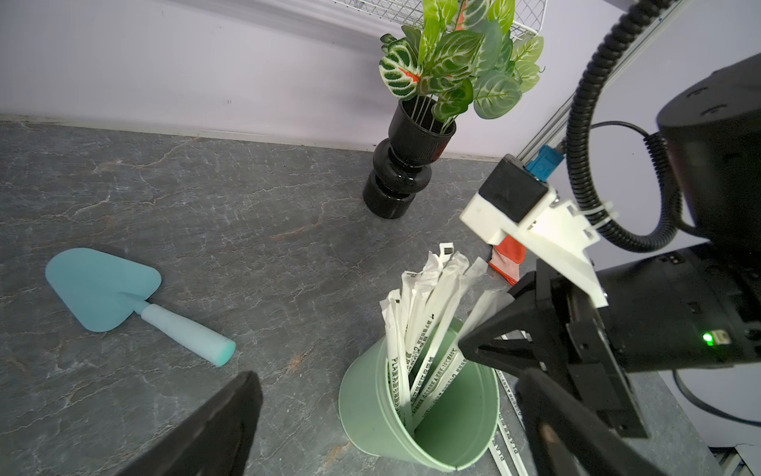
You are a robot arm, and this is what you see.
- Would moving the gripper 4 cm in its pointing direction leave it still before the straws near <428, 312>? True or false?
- True.
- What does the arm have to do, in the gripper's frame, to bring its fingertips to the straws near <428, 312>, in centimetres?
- Move 3.3 cm to the right, 5.0 cm down and 9.0 cm forward.
